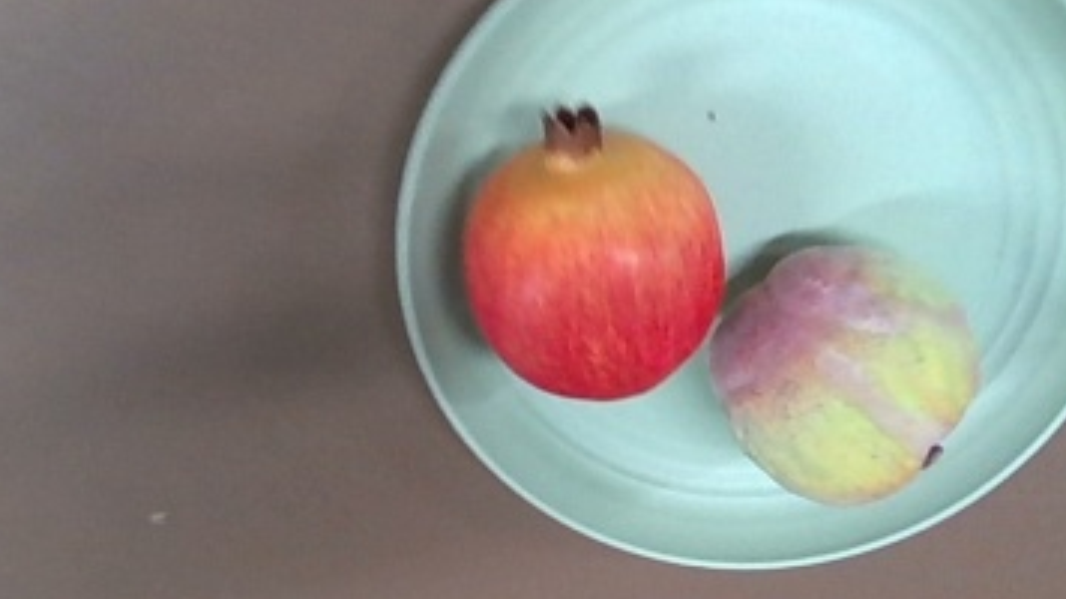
Operator: Holding which one near the lens would still let the robot see more of the scene, the blushed fruit at (848,354) or the mint green plate at (854,55)?
1: the mint green plate
2: the blushed fruit
Robot: 2
Operator: If I flick the blushed fruit at (848,354) sideways toward whichever left-or-right border of the image is closest, does it go right or left?
1: left
2: right
Robot: 2
